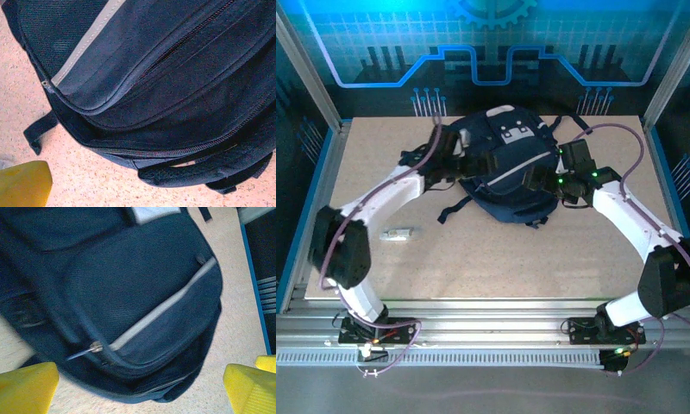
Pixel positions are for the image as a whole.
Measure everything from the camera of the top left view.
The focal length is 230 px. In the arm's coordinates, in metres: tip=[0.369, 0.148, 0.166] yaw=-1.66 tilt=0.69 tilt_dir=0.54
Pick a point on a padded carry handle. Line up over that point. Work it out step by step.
Padded carry handle: at (208, 170)
Spot straight below the gripper: (214, 143)
Gap right in the picture ≈ -0.009 m
Gap up in the picture ≈ -0.023 m
Picture right, in the arm's axes = (cos(yaw), sin(yaw)) = (cos(-1.66), sin(-1.66)) = (-0.089, -0.996)
Picture up, in the arm's axes = (-sin(yaw), cos(yaw)) = (0.996, -0.089)
Move = gap right × picture right + gap up × picture up = -0.009 × (-0.089, -0.996) + (-0.023) × (0.996, -0.089) = (-0.022, 0.011) m
Target = tip + move = (0.369, 0.148) + (-0.022, 0.011) = (0.347, 0.159) m
Distance to move = √((-0.022)² + 0.011²) = 0.025 m
Already lined up (within 0.02 m)? 0.025 ≥ 0.02, so no
